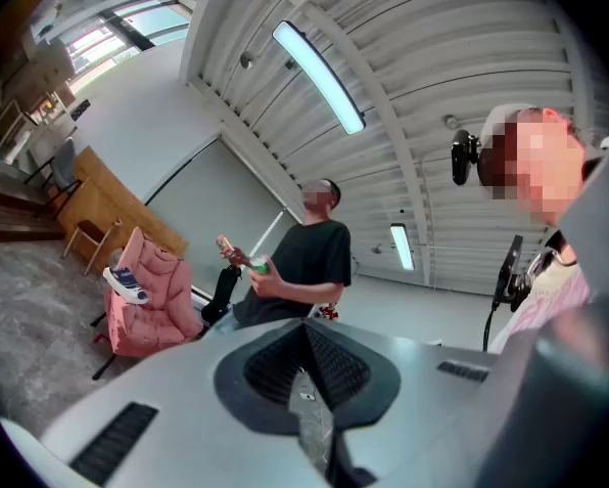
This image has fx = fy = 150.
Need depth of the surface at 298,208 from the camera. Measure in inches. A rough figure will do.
111 inches

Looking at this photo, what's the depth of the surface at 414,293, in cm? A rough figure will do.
284 centimetres

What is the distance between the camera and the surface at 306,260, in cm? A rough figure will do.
69 centimetres

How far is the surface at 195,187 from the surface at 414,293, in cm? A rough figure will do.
444 centimetres

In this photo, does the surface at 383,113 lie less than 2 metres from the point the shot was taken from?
yes

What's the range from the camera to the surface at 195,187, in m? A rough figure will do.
1.89 metres

